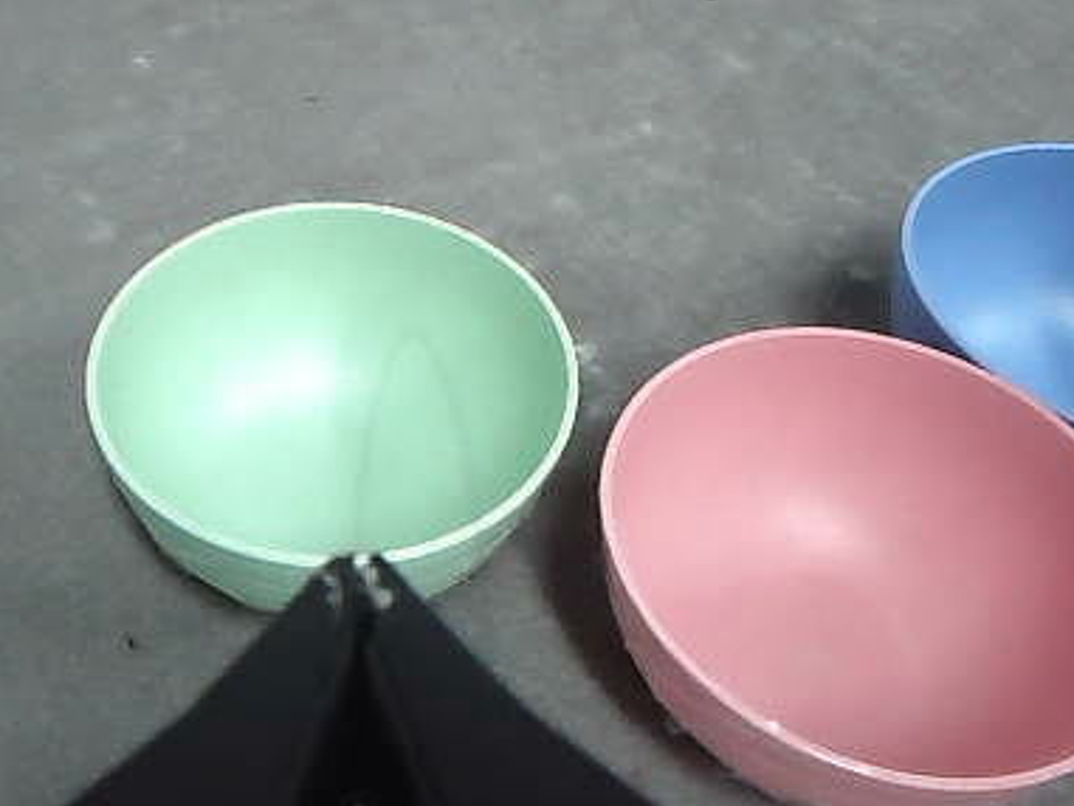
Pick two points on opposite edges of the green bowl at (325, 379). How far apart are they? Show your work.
True size ≈ 14.7 cm
Opposite edges: (91, 423), (576, 379)
Apparent size = √((576 − 91)² + (423 − 379)²) = 487 px
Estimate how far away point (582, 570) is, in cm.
43.3
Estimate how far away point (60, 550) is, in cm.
43.4
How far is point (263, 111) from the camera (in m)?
0.61
